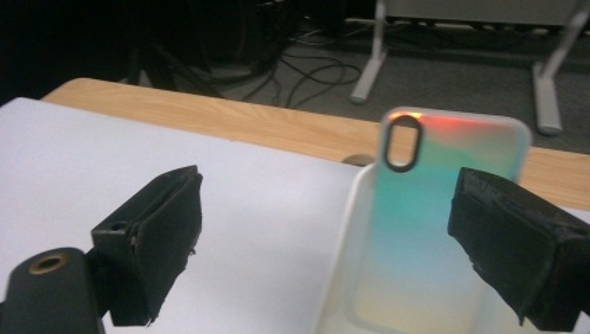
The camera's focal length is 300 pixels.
The surface at (216, 188) lies at roughly thirty-one centimetres from the camera.
Looking through the camera, the leaning iridescent phone case at (432, 230) is about eighteen centimetres away.
From the lens, the surface at (217, 213) is about twenty-nine centimetres away.
The estimated distance from the surface at (287, 228) to the leaning iridescent phone case at (432, 230) is thirteen centimetres.
